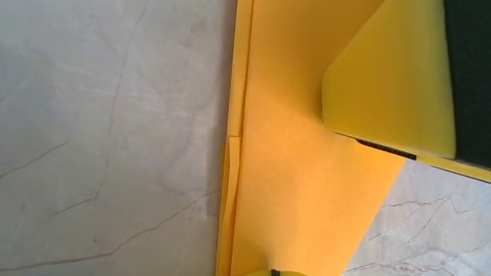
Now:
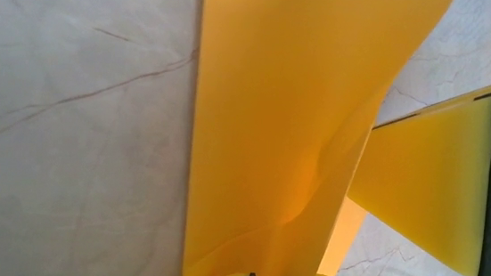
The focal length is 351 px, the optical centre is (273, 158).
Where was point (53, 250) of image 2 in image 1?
[93, 113]
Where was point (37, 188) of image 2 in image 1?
[76, 44]
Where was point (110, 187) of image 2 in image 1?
[148, 59]
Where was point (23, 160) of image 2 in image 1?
[62, 12]
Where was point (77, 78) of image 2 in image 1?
out of view
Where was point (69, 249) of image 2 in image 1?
[108, 116]
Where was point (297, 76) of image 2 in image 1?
out of view
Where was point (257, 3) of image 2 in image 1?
out of view
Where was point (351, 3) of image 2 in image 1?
out of view
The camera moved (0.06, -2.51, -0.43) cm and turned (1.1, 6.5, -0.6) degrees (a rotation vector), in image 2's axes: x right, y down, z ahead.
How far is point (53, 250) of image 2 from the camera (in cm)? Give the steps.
Match in image 1: (93, 113)
Lens distortion: small
With the camera's turn undone = (93, 113) rotated by (-1.1, -6.5, 0.6) degrees = (40, 115)
Disparity in y = 115 - 250 = -135 px
Pixels from centre = 115 - 158 = -43 px
Depth = (focal length * move down - pixels from centre * move ahead) / disparity = (351 * (-2.51) - (-43) * (-0.43)) / (-135) = (-881.01 - 18.49) / (-135) = -899.5 / (-135) = 6.7 cm
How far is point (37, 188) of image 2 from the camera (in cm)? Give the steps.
Match in image 1: (76, 44)
Lens distortion: small
With the camera's turn undone = (76, 44) rotated by (-1.1, -6.5, 0.6) degrees = (23, 41)
Disparity in y = 41 - 188 = -147 px
Pixels from centre = 41 - 158 = -117 px
Depth = (focal length * move down - pixels from centre * move ahead) / disparity = (351 * (-2.51) - (-117) * (-0.43)) / (-147) = (-881.01 - 50.31) / (-147) = -931.32 / (-147) = 6.3 cm
